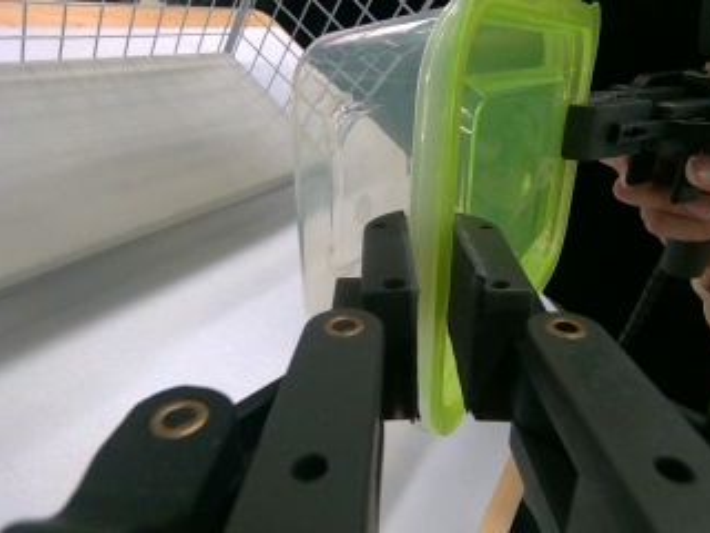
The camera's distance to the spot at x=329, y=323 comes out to 3.0 inches.
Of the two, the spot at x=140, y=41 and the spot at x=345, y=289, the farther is the spot at x=140, y=41.
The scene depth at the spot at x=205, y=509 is 2.0 inches.
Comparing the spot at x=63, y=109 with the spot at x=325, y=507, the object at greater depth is the spot at x=63, y=109.
